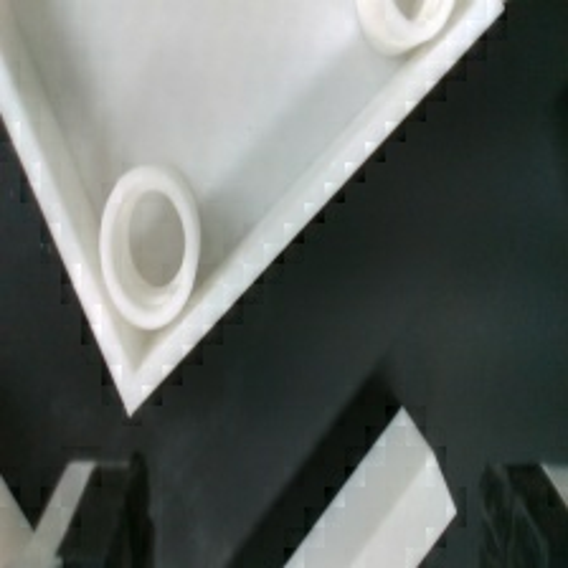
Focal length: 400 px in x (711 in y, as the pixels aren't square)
For the spot at (379,467) versus the spot at (232,285), closer to the camera is the spot at (232,285).
The 3D distance between the spot at (460,346) and the square panel near (254,102) comes to 11.9 centimetres.
From where the picture was taken, the square panel near (254,102) is about 16.7 centimetres away.
The spot at (358,79) lies at roughly 17.3 centimetres from the camera.
Between the spot at (333,333) and the spot at (8,34), the one more in the foreground is the spot at (8,34).
The depth of the spot at (460,346) exceeds that of the spot at (434,460) by 2.6 centimetres.
The direct distance between the spot at (434,460) and the spot at (8,34) works out to 18.7 centimetres.
